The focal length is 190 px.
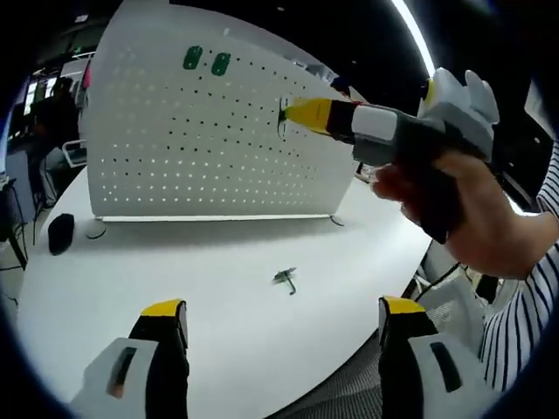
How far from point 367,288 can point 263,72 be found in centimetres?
49.3

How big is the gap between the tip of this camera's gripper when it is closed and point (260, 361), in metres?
0.140

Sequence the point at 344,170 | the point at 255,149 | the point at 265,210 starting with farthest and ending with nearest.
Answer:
the point at 344,170 → the point at 265,210 → the point at 255,149

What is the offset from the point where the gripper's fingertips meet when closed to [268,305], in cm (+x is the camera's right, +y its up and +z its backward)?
(-1.6, -8.7, -13.2)

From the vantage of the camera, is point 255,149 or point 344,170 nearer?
point 255,149

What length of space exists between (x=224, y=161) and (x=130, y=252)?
0.245 meters

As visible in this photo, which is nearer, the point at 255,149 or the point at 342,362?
the point at 342,362

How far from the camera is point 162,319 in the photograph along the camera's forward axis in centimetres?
6.8

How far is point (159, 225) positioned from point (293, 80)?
1.300 ft

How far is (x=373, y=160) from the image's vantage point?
120 millimetres

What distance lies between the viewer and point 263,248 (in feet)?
1.227

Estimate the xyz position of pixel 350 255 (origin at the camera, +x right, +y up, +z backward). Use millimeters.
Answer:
(186, -108, -463)

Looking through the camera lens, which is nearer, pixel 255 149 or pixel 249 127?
pixel 249 127

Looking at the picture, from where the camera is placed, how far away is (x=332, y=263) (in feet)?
1.331

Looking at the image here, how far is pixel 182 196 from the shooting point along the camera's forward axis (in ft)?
1.075

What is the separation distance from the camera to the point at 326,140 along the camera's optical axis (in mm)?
440

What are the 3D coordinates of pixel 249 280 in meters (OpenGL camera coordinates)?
(-0.052, -0.108, -0.288)

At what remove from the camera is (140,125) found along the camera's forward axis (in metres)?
0.209

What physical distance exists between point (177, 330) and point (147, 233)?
0.296 metres

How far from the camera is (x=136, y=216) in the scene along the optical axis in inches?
11.33

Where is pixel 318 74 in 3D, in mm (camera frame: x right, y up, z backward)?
(543, 2039, -2084)

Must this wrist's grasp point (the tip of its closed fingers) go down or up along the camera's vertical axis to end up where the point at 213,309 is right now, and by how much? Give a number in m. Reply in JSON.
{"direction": "down", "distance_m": 0.079}

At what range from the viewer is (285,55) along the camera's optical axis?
2.173 metres

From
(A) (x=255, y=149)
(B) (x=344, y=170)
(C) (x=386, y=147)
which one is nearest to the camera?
(C) (x=386, y=147)

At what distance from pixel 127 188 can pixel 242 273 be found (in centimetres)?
26.5

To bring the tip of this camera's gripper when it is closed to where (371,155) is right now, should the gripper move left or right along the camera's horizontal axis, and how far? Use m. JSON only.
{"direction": "right", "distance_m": 0.068}

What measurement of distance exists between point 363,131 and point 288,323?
0.842 ft
